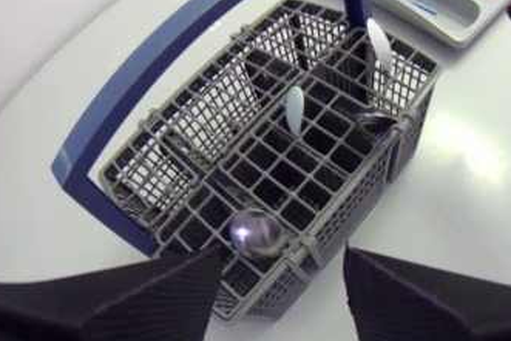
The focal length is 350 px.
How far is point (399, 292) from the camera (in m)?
0.067
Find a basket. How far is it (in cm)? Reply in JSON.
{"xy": [289, 175], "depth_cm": 21.9}
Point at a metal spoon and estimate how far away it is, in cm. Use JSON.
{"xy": [258, 236], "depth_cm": 17.5}
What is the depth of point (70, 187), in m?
0.126
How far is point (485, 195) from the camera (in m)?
0.290
